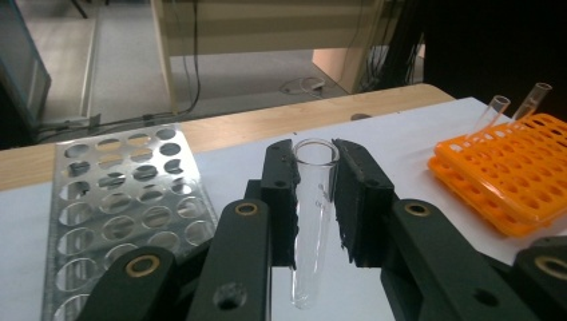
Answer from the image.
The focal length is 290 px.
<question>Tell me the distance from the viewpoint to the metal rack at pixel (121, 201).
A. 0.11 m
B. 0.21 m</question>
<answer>B</answer>
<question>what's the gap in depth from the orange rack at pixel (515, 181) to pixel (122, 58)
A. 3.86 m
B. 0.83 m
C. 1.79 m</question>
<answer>C</answer>
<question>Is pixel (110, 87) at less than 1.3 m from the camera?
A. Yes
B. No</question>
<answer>B</answer>
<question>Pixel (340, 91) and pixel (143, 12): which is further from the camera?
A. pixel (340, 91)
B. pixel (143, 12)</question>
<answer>B</answer>
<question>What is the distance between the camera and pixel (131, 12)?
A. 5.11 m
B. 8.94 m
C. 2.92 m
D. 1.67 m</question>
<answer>C</answer>
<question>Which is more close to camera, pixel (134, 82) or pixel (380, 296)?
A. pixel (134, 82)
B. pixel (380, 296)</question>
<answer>B</answer>
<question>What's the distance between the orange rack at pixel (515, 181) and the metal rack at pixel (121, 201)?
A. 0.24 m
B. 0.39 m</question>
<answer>B</answer>
